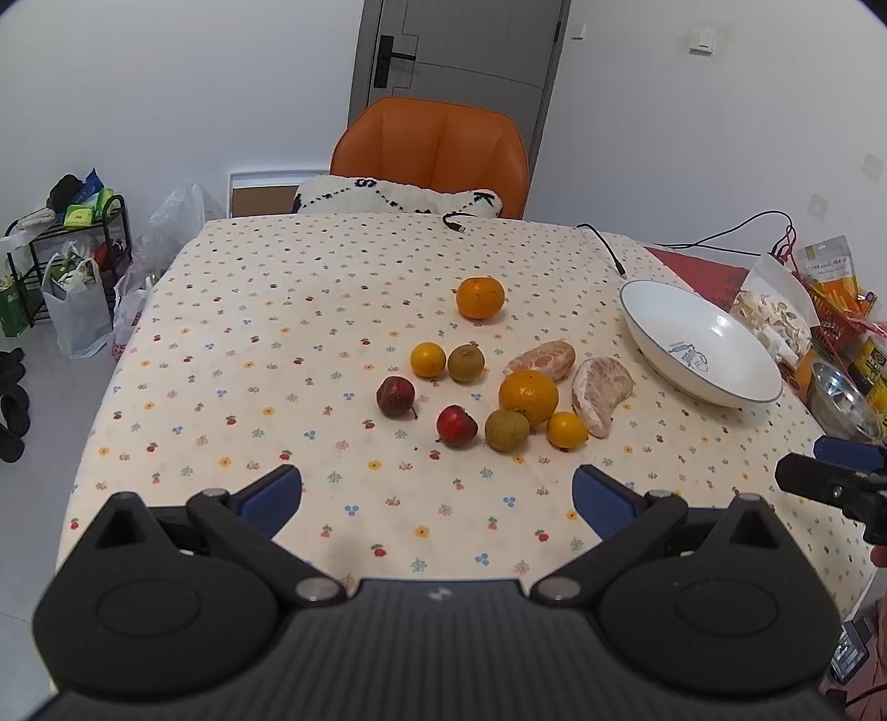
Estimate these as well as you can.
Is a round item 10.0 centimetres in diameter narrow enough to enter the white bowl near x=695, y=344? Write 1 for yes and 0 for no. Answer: 1
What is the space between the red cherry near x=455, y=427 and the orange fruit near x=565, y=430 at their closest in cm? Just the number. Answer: 5.0
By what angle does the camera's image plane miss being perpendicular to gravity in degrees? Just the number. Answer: 52
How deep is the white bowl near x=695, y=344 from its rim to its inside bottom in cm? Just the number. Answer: 3.4
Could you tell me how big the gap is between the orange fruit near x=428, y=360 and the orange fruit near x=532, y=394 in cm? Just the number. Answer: 4.5
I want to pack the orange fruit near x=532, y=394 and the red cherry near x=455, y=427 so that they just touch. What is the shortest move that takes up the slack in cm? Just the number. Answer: 2.6
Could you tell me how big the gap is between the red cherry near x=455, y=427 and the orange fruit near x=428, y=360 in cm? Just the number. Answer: 4.7
